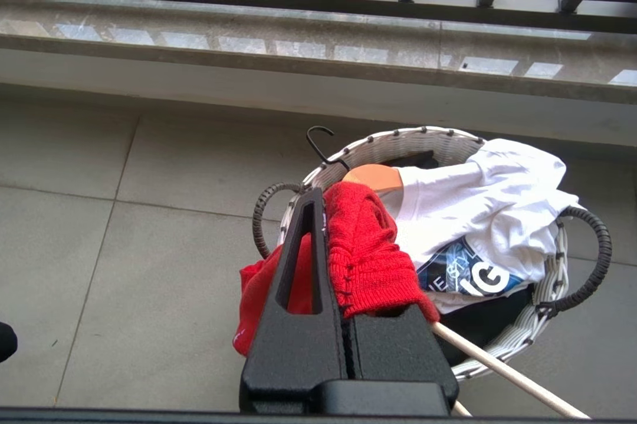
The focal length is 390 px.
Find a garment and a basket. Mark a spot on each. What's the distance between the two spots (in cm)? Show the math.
Garment: pixel (481, 206), depth ~ 51.1 cm
Basket: pixel (384, 146), depth ~ 58.7 cm
Offset in the image plane ~ 14.7 cm
Depth offset = 58.7 - 51.1 = 7.6 cm
Straight-line distance = sqrt(offset in the image plane**2 + depth offset**2) = sqrt(14.7**2 + 7.6**2) = 16.5 cm
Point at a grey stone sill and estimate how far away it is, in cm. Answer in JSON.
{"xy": [594, 66], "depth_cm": 64.9}
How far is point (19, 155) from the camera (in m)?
1.000
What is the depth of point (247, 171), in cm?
94.0
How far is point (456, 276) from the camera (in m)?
0.499
